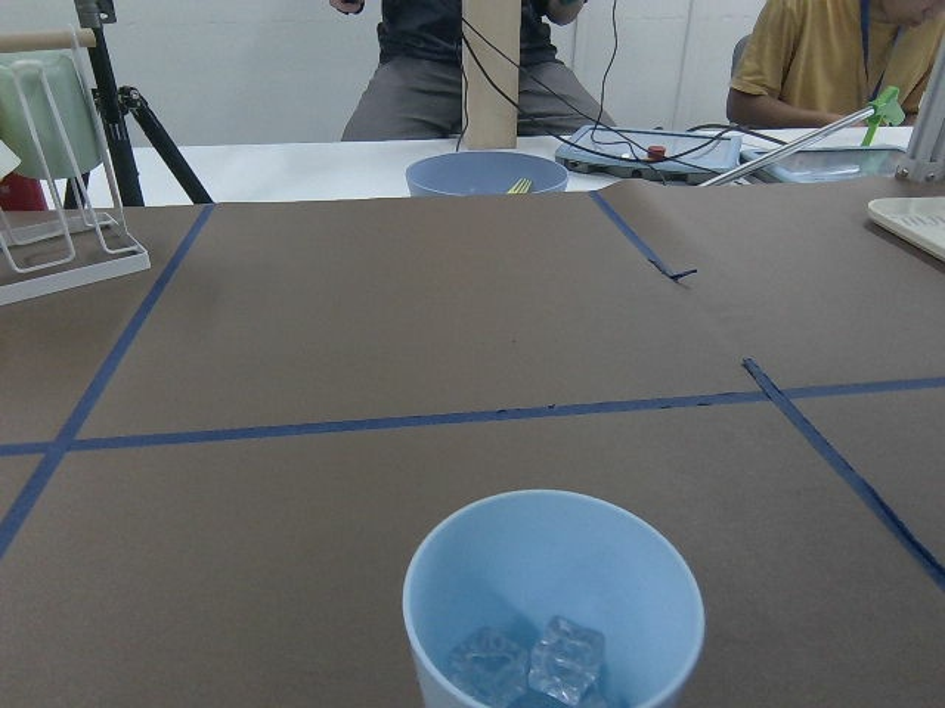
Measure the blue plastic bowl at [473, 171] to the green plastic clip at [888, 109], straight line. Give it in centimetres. 85
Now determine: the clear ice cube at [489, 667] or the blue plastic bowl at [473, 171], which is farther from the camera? blue plastic bowl
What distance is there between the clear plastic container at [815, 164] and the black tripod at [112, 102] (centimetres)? 103
